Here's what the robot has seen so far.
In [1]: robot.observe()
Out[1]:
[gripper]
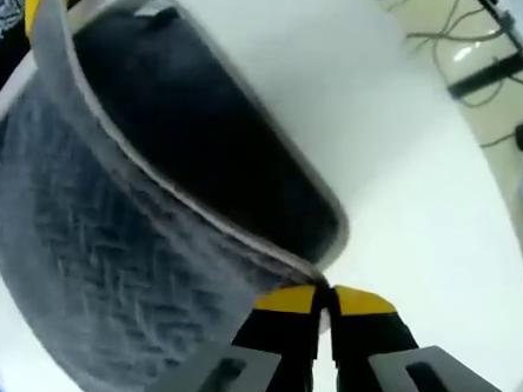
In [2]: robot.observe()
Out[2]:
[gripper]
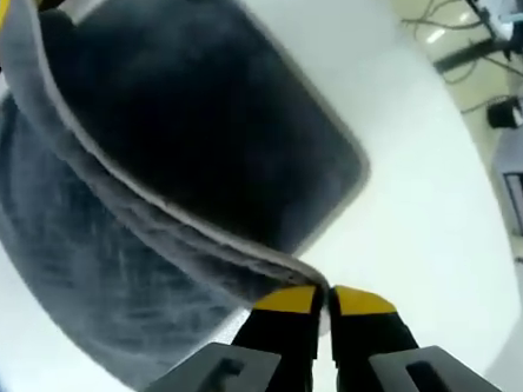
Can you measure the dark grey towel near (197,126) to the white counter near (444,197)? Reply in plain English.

Measured in 3D, the distance from the dark grey towel near (197,126) to the white counter near (444,197) is 30.7 centimetres.

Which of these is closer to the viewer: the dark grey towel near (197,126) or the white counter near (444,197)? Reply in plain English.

Between the dark grey towel near (197,126) and the white counter near (444,197), the one more in the foreground is the dark grey towel.

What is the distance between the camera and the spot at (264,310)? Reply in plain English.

The spot at (264,310) has a depth from the camera of 9.0 centimetres.

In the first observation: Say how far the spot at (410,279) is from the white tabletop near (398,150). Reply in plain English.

As the crow flies, the spot at (410,279) to the white tabletop near (398,150) is 12.8 centimetres.

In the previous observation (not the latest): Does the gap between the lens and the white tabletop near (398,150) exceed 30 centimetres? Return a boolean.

False

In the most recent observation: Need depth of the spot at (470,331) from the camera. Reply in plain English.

The camera sees the spot at (470,331) at a depth of 30.7 centimetres.

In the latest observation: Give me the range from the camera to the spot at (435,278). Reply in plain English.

Along the camera's viewing axis, the spot at (435,278) is 26.8 centimetres out.

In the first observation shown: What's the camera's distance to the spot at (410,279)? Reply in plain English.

The distance from the camera to the spot at (410,279) comes out to 20.1 centimetres.

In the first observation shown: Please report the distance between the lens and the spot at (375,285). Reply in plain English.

The camera is separated from the spot at (375,285) by 19.7 centimetres.

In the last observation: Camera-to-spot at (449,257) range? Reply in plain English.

The distance from the camera to the spot at (449,257) comes out to 27.2 centimetres.

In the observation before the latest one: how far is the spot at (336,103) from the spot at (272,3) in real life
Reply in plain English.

Taking depth into account, the spot at (272,3) and the spot at (336,103) are 12.4 centimetres apart.

